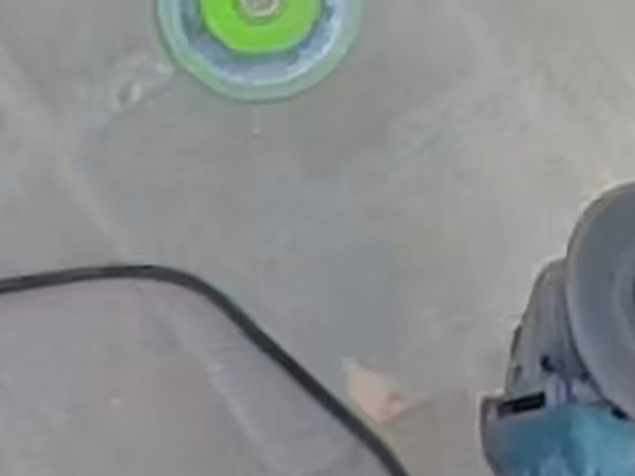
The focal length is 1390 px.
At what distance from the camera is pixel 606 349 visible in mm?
525

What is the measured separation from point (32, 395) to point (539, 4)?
327 millimetres

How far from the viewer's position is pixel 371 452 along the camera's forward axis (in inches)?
27.72

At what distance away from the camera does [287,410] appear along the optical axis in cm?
71.1

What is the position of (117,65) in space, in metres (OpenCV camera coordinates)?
(-0.105, -0.090, 0.730)

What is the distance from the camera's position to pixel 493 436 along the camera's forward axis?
0.566m

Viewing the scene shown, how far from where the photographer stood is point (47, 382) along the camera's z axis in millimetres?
717

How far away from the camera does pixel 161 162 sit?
2.361 feet

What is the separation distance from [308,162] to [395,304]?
86 mm

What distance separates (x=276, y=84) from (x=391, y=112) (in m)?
0.061

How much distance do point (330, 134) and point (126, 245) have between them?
11.9cm

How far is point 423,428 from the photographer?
0.703 metres

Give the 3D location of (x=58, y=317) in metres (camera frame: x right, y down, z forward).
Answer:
(-0.136, 0.041, 0.718)

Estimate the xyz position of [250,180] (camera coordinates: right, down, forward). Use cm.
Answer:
(-3.5, -2.9, 72.2)

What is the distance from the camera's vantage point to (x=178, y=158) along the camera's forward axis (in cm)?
72.1

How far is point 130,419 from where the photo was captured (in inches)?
28.18
